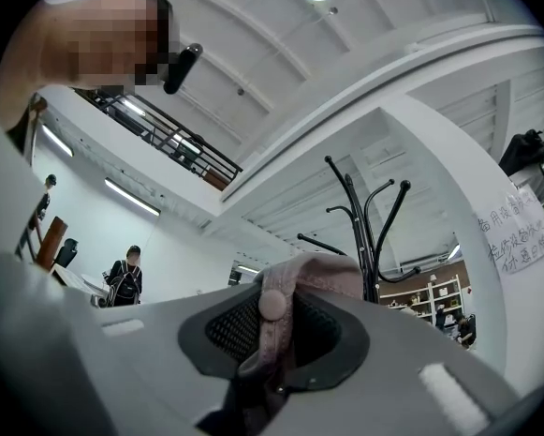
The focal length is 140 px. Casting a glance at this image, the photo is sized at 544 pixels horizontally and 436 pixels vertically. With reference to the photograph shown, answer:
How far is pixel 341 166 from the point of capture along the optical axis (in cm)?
132.6

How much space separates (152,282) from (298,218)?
2936mm

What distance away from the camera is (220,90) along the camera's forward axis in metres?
2.948

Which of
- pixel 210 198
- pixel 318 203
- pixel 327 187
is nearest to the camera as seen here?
pixel 327 187

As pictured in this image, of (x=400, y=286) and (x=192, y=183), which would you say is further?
(x=400, y=286)

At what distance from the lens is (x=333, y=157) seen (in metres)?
1.033

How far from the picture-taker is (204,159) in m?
2.460

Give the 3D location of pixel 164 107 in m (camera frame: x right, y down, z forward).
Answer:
(-3.136, -3.153, 2.866)

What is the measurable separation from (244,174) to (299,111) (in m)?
2.255

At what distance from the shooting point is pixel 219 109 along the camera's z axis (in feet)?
11.146

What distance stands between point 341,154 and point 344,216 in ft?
3.949

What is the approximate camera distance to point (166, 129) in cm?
216.5

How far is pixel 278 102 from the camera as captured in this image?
10.454ft

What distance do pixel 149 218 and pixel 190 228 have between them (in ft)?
2.907

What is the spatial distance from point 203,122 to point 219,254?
3.901 metres

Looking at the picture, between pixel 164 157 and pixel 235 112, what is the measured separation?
9.101ft

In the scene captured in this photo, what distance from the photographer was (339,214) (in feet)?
6.402

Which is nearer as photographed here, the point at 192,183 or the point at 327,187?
the point at 327,187

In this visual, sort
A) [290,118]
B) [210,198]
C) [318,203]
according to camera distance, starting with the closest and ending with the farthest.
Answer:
[318,203] → [210,198] → [290,118]

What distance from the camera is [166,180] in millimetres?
1740

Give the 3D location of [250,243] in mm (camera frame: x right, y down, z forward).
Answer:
(-510, 598, 3300)

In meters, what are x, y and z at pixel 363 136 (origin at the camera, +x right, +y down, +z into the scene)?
(0.664, -0.592, 0.828)

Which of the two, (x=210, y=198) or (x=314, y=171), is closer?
(x=314, y=171)
